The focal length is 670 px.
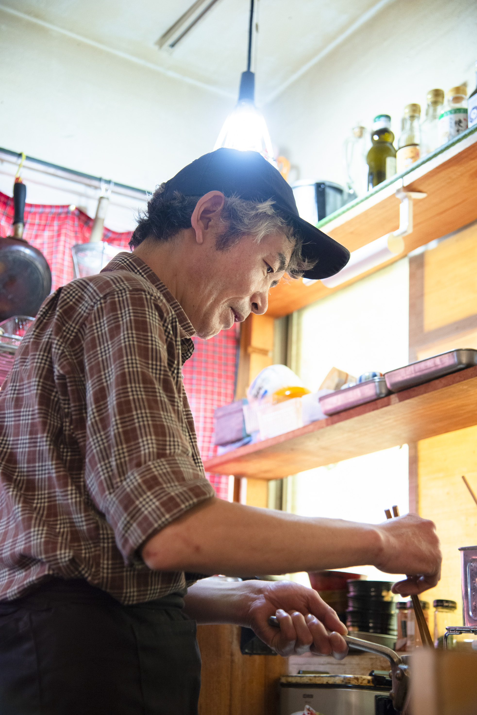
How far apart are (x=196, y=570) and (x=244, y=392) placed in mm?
1816

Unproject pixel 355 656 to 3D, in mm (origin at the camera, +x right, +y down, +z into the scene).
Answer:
(282, 718, 1610)

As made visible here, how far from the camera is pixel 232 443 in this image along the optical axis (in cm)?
224

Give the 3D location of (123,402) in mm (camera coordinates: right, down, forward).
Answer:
(-129, 51, 749)

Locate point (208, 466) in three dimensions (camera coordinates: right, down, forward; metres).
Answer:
(-0.10, 0.37, 2.26)

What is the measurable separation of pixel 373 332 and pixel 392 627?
926 millimetres

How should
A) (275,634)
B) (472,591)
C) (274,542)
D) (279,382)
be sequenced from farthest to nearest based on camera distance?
(279,382), (472,591), (275,634), (274,542)

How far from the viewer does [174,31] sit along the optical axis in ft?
8.38

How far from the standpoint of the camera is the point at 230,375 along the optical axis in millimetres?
2574

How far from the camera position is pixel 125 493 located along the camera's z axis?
71 centimetres

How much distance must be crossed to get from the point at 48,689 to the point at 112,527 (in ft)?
0.69

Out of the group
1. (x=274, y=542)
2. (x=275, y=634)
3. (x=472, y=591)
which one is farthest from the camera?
(x=472, y=591)

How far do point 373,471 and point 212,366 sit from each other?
2.49 ft

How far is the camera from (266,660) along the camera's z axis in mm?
1576

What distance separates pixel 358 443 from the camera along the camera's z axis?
1.98 m

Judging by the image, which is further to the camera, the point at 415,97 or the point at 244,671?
the point at 415,97

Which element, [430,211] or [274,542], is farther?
[430,211]

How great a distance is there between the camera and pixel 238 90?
292 cm

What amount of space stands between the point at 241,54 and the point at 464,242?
1311 millimetres

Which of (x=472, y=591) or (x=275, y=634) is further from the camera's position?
(x=472, y=591)

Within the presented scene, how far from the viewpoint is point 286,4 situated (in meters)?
2.39

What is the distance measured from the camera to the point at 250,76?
2045 mm

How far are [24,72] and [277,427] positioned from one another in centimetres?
164
